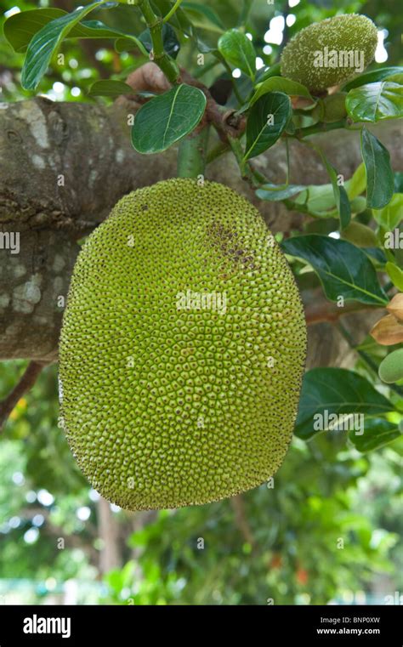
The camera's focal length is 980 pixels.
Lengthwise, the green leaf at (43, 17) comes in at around 0.147m.
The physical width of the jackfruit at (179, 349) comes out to 0.237m.
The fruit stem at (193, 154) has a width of 0.031m.
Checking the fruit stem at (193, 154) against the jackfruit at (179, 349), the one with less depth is the jackfruit.
